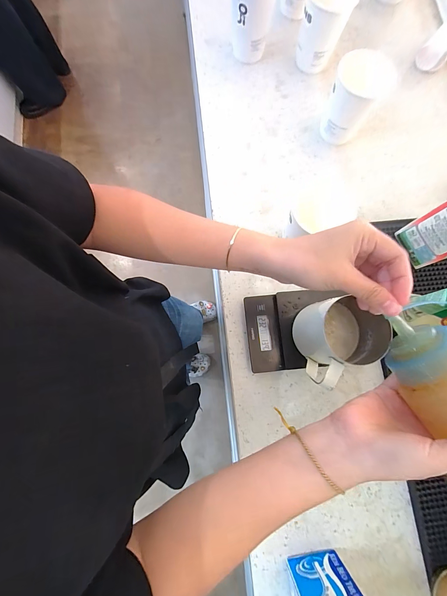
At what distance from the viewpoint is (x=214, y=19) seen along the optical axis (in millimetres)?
553

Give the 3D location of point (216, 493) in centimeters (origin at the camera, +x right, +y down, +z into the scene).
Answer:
(-0.6, 17.6, 23.8)

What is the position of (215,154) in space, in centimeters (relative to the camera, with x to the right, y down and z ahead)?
(-1.4, -27.1, 49.8)

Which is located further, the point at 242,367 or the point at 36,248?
the point at 242,367

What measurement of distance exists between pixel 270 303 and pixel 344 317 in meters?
0.11

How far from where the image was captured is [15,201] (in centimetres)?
18.8

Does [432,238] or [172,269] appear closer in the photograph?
[432,238]

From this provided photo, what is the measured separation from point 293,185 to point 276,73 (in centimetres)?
24.3

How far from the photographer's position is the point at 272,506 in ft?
0.71

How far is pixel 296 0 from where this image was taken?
52.6 centimetres

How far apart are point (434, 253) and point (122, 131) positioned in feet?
5.00

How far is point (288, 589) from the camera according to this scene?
0.36 meters

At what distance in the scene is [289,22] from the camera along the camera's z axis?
55.4 cm

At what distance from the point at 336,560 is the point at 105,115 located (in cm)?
185.1

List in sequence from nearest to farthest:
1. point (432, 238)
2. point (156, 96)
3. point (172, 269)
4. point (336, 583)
point (336, 583) → point (432, 238) → point (172, 269) → point (156, 96)

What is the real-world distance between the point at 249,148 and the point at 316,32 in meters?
0.22

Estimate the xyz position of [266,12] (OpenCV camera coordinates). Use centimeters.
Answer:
(7.3, -48.9, 45.2)

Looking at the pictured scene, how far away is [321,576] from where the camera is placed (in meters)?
0.33

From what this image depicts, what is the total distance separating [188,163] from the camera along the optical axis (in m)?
1.36

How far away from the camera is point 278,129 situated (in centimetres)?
50.2

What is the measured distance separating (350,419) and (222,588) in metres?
1.23

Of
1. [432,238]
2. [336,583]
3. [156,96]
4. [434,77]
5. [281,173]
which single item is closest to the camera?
[336,583]

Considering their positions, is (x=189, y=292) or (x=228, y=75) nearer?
(x=228, y=75)
